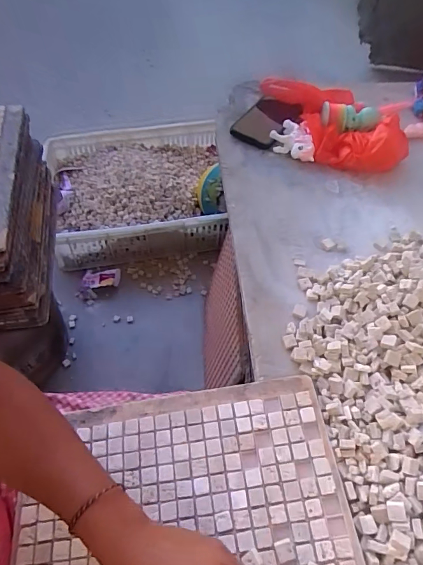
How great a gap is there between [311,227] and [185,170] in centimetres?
68.3

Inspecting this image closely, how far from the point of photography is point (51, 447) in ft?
1.09

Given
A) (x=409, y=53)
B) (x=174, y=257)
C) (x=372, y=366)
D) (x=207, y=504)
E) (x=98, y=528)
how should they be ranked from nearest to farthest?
(x=98, y=528) → (x=207, y=504) → (x=372, y=366) → (x=174, y=257) → (x=409, y=53)

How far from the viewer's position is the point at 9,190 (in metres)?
0.56

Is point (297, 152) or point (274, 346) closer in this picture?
point (274, 346)

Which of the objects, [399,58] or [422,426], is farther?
[399,58]

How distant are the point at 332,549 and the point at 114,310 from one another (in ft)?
2.58

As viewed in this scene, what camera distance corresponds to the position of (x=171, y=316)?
42.05 inches

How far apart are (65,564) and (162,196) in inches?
33.28

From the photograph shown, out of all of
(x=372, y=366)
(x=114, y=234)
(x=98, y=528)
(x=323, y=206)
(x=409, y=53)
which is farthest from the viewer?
(x=409, y=53)

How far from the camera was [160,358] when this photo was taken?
101.1 centimetres

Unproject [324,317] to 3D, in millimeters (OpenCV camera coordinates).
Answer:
(142, 44, 517)

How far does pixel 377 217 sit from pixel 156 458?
473 millimetres

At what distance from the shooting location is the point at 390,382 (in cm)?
45.8

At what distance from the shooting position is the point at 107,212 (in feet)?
3.51

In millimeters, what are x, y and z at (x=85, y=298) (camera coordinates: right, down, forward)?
(-321, 40, 1050)

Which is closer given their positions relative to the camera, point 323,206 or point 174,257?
point 323,206

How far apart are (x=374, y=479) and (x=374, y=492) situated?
0.041 ft

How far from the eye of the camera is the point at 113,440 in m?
0.44

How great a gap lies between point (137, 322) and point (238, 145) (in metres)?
0.54

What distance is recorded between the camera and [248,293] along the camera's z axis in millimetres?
554

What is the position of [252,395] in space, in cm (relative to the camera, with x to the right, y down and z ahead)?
(4.6, 12.7, 46.4)

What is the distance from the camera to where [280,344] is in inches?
20.01
